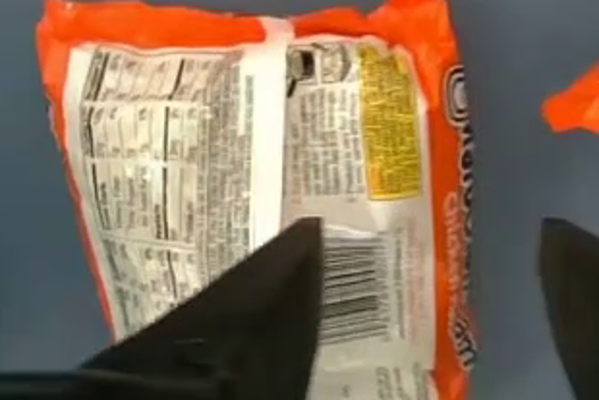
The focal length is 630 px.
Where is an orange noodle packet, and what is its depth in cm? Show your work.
Position in the image: (254, 200)
Endpoints: (80, 220), (467, 210)
Apparent size = √((467 − 80)² + (220 − 210)²) = 387 px
True size ≈ 10.3 cm
Distance = focal length × true size ÷ apparent size = 630 × 10.3 ÷ 387 = 16.8 cm
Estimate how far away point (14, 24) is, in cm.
18.5
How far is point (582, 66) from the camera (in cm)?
16.3
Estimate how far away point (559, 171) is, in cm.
17.4
